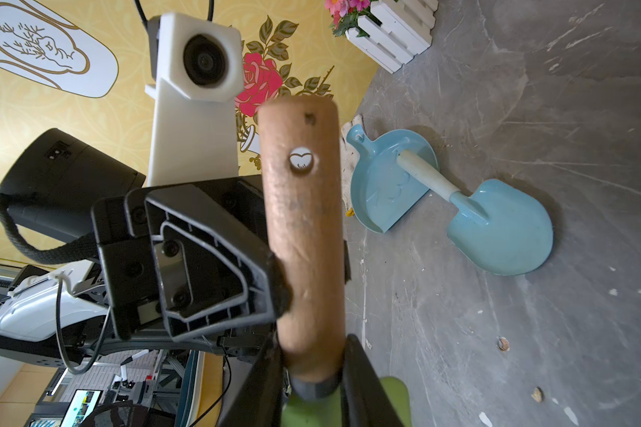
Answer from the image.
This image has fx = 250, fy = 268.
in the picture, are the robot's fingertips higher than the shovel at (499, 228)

no

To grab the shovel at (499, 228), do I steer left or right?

right

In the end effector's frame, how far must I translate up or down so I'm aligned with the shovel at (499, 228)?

4.3 cm down

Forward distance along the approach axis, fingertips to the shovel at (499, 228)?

approx. 14.8 cm

